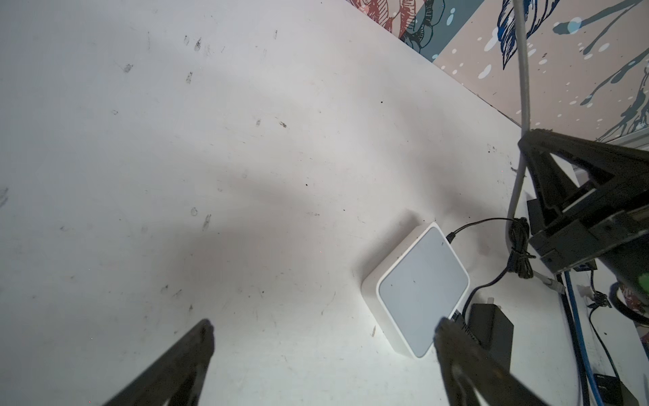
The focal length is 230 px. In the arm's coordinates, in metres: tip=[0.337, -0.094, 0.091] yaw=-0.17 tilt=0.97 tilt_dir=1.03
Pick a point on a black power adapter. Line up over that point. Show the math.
Black power adapter: pixel (489, 326)
Going straight down, the gripper lands at: (266, 320)
Offset right in the image ≈ 0.222 m
Offset up in the image ≈ -0.013 m
Image right, in the arm's axes = (cos(yaw), sin(yaw)) = (cos(-0.17), sin(-0.17)) = (0.986, -0.169)
Image up, in the arm's axes = (-sin(yaw), cos(yaw)) = (0.169, 0.986)
Move = offset right · image right + offset up · image up = 0.222 · (0.986, -0.169) + (-0.013) · (0.169, 0.986) = (0.217, -0.050) m
Target = tip + move = (0.337, -0.094) + (0.217, -0.050) = (0.554, -0.144) m
Distance to move = √(0.217² + (-0.050)²) = 0.223 m
Already lined up (within 0.02 m)? 0.223 ≥ 0.02, so no
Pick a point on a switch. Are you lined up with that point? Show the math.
Switch: pixel (421, 285)
Going straight down, the gripper lands at: (266, 320)
Offset right in the image ≈ 0.132 m
Offset up in the image ≈ 0.024 m
Image right, in the arm's axes = (cos(yaw), sin(yaw)) = (cos(-0.17), sin(-0.17)) = (0.986, -0.169)
Image up, in the arm's axes = (-sin(yaw), cos(yaw)) = (0.169, 0.986)
Move = offset right · image right + offset up · image up = 0.132 · (0.986, -0.169) + 0.024 · (0.169, 0.986) = (0.134, 0.001) m
Target = tip + move = (0.337, -0.094) + (0.134, 0.001) = (0.471, -0.093) m
Distance to move = √(0.134² + 0.001²) = 0.134 m
Lined up (within 0.02 m)? 0.134 ≥ 0.02, so no
